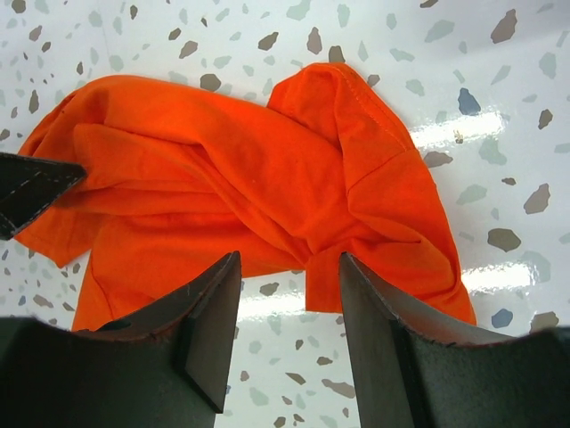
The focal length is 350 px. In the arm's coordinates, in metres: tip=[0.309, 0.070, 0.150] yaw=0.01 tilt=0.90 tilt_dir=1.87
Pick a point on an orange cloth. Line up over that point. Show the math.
Orange cloth: at (200, 176)
Spot straight below the gripper: (341, 239)
Error right in the picture ≈ -0.108 m
Error up in the picture ≈ 0.047 m
Picture right, in the arm's axes = (cos(yaw), sin(yaw)) = (cos(0.01), sin(0.01)) = (1.000, 0.010)
Picture up, in the arm's axes = (-sin(yaw), cos(yaw)) = (-0.010, 1.000)
Move = error right × picture right + error up × picture up = -0.108 × (1.000, 0.010) + 0.047 × (-0.010, 1.000) = (-0.108, 0.046) m
Goal = tip + move = (0.309, 0.070) + (-0.108, 0.046) = (0.201, 0.116) m
Distance to move = √((-0.108)² + 0.046²) = 0.117 m
Lined up already (within 0.02 m)? 0.117 ≥ 0.02, so no
